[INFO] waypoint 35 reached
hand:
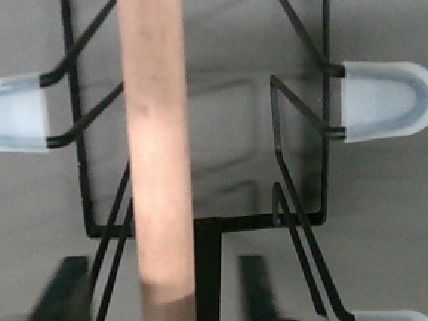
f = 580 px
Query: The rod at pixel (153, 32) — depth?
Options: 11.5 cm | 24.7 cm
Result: 11.5 cm
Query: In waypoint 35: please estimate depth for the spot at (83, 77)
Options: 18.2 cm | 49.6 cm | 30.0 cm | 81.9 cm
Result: 30.0 cm
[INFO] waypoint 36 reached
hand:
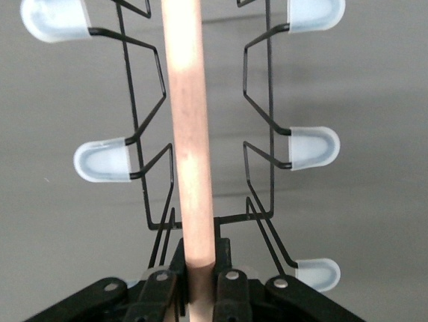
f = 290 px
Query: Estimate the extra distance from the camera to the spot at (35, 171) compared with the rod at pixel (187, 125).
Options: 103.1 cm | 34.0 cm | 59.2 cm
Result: 34.0 cm
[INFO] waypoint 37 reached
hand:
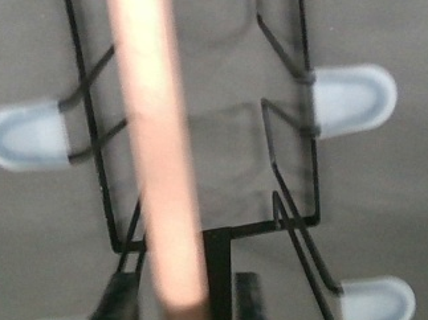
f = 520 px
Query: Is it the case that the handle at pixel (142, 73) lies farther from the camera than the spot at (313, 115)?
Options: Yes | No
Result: No
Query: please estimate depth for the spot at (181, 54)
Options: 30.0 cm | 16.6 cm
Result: 30.0 cm
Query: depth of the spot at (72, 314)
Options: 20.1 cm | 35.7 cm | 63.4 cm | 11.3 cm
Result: 35.7 cm
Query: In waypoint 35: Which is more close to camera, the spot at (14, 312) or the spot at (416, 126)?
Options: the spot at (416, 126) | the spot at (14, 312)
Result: the spot at (416, 126)
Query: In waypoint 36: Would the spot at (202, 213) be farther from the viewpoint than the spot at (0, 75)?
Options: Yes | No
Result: No
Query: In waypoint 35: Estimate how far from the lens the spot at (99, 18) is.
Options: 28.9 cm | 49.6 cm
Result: 28.9 cm
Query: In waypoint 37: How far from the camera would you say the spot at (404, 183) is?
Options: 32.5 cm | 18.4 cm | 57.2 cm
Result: 32.5 cm
